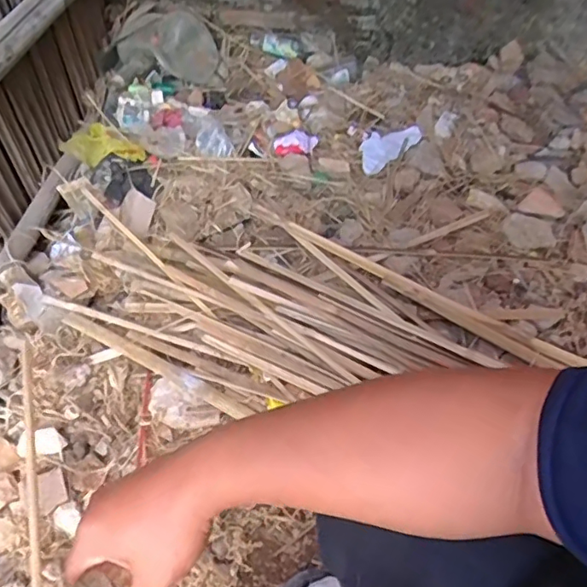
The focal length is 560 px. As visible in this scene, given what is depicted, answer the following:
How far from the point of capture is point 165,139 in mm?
1287

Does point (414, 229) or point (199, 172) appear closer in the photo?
point (414, 229)

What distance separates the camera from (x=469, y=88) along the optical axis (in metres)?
1.422

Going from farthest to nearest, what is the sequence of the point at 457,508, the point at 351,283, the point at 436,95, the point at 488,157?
the point at 436,95 > the point at 488,157 > the point at 351,283 > the point at 457,508

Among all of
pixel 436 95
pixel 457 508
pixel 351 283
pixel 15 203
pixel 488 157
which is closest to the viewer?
pixel 457 508

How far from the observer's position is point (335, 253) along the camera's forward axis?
3.357 feet

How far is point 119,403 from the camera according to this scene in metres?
0.890

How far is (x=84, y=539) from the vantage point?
1.229 ft

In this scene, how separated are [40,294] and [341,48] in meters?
1.082

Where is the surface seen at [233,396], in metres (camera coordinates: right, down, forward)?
(-0.095, 0.162, 0.878)

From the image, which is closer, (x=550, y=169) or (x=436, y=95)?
(x=550, y=169)

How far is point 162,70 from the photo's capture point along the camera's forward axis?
1450mm

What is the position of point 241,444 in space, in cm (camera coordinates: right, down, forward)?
(-3.4, 10.0, 36.7)

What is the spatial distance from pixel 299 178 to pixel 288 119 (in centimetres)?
23.3

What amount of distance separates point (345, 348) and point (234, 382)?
18.7cm

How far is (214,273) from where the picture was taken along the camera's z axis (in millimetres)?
995

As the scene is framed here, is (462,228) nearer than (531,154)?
Yes

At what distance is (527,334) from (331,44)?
39.73 inches

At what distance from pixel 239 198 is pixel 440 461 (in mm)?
930

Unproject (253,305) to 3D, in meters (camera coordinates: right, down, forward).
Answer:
(-0.068, 0.020, 0.951)

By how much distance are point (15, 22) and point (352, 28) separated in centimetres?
90.3

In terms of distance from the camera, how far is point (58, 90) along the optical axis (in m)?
1.267

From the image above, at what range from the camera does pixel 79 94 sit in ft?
4.456
